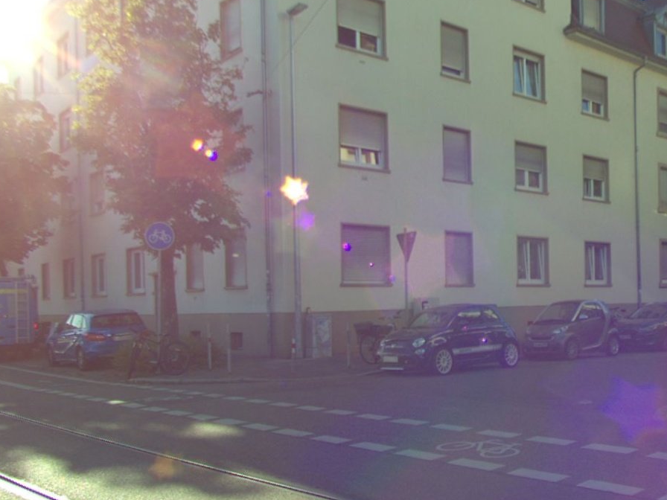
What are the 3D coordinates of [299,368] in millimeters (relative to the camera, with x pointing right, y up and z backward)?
(-768, -2732, -17690)

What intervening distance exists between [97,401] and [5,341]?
14.2 metres

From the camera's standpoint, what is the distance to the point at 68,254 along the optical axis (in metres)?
33.9

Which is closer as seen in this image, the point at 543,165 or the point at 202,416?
the point at 202,416

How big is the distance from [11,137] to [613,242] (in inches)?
902

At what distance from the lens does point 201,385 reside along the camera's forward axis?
15.3 m

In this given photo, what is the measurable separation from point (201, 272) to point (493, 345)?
1045 centimetres

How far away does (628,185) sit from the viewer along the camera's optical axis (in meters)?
28.8

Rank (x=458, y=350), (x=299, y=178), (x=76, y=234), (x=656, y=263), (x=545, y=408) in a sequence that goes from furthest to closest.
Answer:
(x=76, y=234), (x=656, y=263), (x=299, y=178), (x=458, y=350), (x=545, y=408)

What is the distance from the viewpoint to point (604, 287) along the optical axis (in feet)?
89.6

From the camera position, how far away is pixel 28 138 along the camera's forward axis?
29.3 metres

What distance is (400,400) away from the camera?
11.3 metres

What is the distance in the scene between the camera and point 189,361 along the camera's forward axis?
57.2 feet

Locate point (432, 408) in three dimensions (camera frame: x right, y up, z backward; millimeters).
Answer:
(1387, -2149, -10123)

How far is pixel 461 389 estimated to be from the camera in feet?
41.4

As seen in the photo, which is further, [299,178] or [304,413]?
[299,178]

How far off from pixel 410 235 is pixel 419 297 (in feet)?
13.2

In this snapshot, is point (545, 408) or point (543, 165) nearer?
point (545, 408)

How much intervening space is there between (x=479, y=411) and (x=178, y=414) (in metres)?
4.23

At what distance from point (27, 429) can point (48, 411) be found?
188 centimetres

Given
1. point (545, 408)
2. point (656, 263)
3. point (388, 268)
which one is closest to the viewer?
point (545, 408)

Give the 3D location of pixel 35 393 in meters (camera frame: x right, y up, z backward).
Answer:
(-5.71, -2.73, -15.17)

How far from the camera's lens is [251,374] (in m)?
16.7
